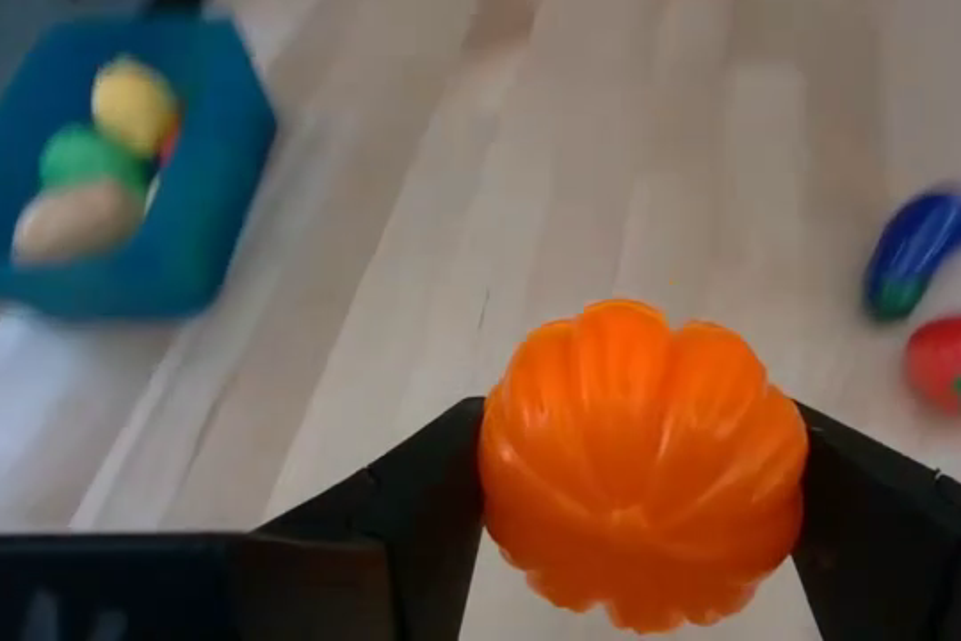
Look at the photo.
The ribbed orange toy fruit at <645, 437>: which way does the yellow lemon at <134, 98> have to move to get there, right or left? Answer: Right
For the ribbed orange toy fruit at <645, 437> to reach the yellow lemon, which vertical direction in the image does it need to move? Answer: Up
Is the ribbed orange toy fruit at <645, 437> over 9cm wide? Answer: No
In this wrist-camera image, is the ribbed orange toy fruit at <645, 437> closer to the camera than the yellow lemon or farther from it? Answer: Closer
